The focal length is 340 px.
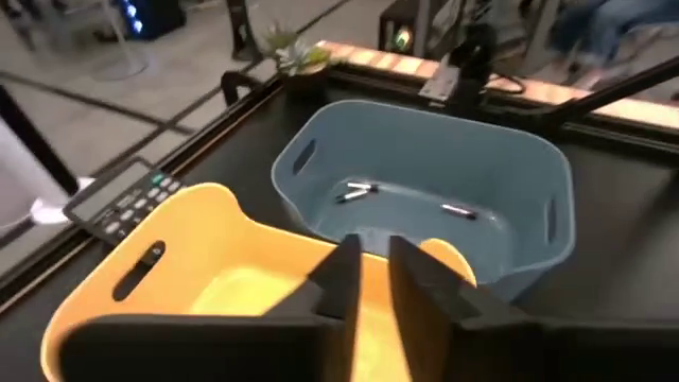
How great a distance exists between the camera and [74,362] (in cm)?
3.5

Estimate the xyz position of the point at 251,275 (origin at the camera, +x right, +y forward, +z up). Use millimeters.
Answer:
(-106, 399, -94)

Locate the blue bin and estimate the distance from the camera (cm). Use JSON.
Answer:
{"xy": [532, 169], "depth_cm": 39.6}

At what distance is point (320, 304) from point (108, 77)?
10.585 ft

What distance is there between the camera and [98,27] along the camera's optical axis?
317.9 centimetres

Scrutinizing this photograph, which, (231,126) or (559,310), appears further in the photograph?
(231,126)

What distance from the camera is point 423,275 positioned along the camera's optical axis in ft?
0.25

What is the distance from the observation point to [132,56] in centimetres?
283.9

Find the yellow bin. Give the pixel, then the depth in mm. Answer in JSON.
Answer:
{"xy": [191, 239], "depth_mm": 349}

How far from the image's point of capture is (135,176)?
0.49 metres

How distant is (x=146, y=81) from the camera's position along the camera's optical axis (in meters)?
2.55

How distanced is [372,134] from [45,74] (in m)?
3.33

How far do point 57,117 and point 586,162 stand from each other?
112.20 inches

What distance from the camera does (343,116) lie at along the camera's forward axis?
1.501 feet

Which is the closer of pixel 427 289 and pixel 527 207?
pixel 427 289

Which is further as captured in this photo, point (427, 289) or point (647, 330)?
point (427, 289)

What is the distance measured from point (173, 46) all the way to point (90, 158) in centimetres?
155.6

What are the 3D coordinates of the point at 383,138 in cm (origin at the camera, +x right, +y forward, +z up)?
(5.4, 46.1, 7.5)

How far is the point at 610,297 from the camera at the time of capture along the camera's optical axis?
0.39 metres
